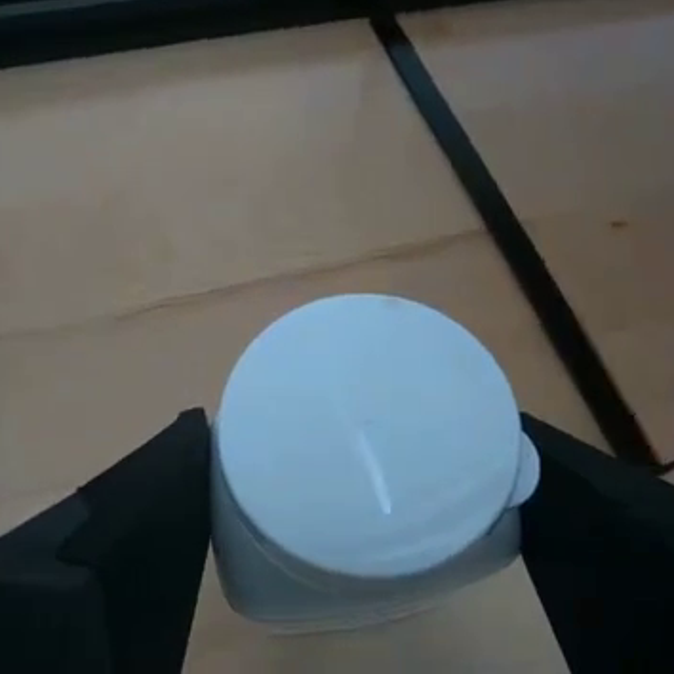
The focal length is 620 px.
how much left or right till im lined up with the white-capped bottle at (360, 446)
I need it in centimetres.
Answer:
The left/right gap between the gripper fingers and the white-capped bottle at (360, 446) measures 0.3 cm to the left.
